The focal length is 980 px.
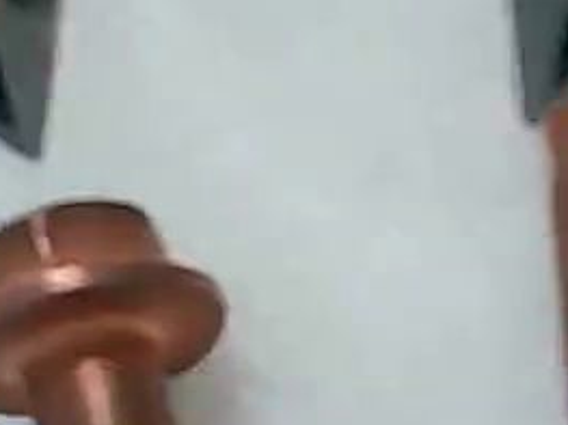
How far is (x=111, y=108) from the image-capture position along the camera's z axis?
0.489 feet

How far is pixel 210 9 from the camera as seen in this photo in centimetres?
15.0

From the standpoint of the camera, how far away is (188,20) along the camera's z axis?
0.490 ft

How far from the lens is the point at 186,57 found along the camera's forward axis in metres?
0.151

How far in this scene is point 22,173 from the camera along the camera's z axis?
0.483 ft

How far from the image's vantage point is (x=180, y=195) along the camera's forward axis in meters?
0.156
